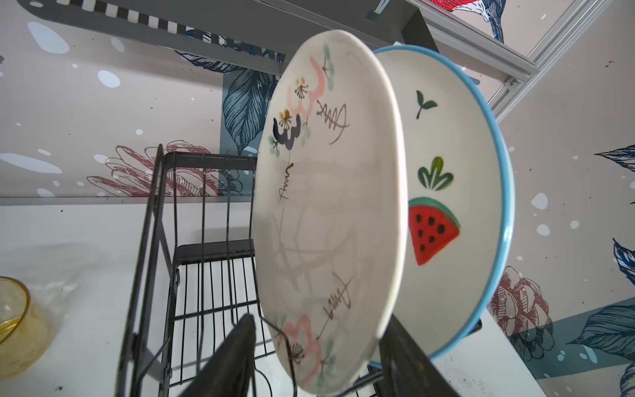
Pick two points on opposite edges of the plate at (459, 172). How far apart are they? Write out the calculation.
True span ~ 12.5 cm
Edges: (440, 55), (460, 339)
Apparent span = sqrt((460 - 440)**2 + (339 - 55)**2) = 285 px
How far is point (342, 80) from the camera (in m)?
0.113
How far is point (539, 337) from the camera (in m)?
0.517
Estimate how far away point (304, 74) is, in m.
0.147
